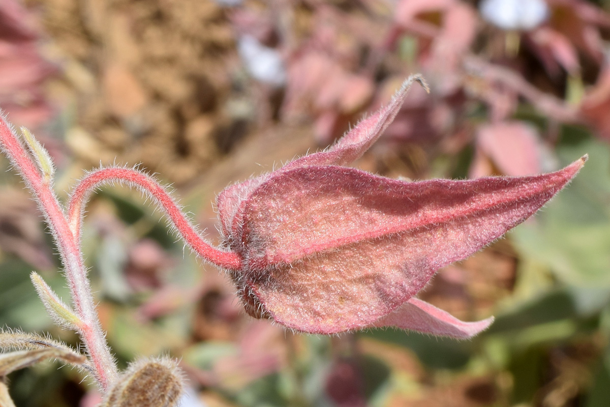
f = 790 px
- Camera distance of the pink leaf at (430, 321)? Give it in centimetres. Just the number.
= 5.7
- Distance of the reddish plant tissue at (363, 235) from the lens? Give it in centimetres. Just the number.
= 5.5
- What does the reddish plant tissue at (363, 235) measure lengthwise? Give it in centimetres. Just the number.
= 2.5
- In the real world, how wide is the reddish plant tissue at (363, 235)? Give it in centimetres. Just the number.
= 1.4
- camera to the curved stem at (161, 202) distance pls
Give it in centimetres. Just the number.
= 5.5
